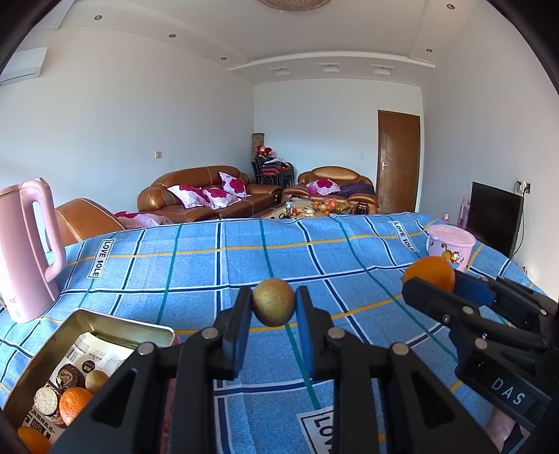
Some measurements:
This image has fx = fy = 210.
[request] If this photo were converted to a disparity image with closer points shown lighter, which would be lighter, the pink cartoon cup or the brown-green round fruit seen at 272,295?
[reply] The brown-green round fruit.
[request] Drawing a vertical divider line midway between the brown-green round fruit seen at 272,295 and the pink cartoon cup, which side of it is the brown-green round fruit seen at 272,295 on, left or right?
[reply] Left.
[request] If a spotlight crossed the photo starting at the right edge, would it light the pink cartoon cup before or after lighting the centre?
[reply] Before.
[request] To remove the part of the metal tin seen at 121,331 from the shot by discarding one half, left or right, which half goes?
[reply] Left.
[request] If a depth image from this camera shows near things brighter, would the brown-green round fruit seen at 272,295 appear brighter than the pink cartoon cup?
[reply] Yes.
